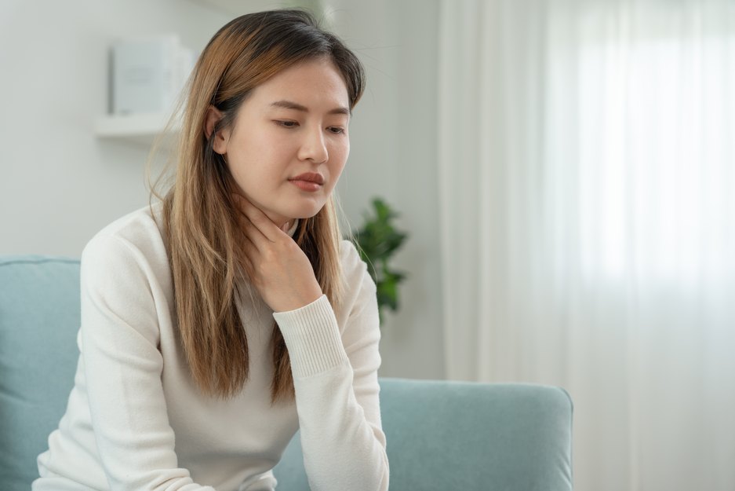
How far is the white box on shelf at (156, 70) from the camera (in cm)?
238.7
